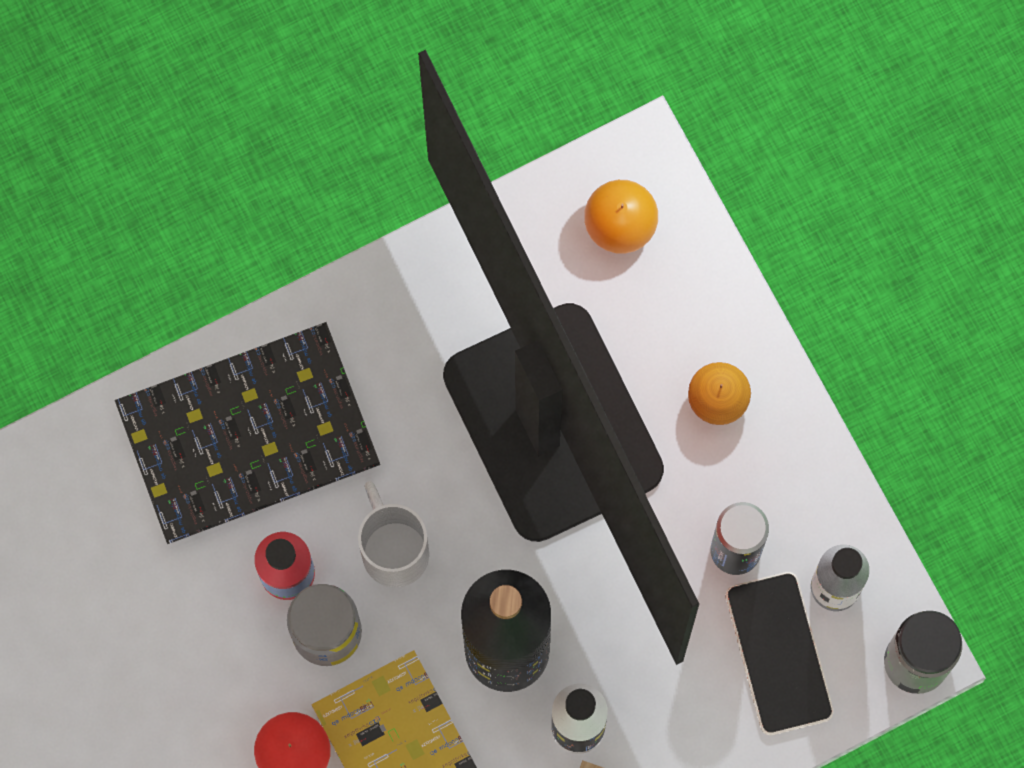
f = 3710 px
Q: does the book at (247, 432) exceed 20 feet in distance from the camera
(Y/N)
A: N
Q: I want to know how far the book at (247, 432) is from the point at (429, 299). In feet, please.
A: 0.8 feet
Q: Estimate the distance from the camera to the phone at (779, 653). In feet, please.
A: 12.6 feet
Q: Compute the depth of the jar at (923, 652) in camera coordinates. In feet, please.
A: 12.1 feet
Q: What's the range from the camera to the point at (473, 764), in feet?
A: 12.5 feet
